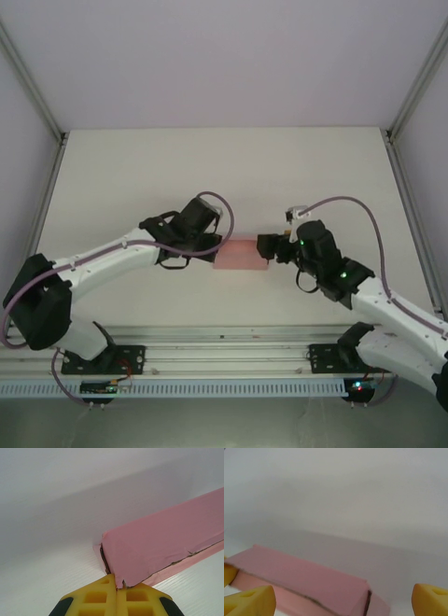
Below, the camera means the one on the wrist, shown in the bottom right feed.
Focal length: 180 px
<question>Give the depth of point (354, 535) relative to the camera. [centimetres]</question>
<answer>About 28 centimetres.</answer>
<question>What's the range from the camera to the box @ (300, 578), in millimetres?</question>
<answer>153 millimetres or so.</answer>
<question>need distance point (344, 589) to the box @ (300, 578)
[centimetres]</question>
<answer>About 4 centimetres.</answer>
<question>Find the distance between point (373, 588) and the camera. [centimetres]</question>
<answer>23 centimetres, roughly.</answer>
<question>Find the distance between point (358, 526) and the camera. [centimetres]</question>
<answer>Somewhere near 28 centimetres.</answer>
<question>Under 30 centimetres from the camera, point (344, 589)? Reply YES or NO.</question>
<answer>YES.</answer>
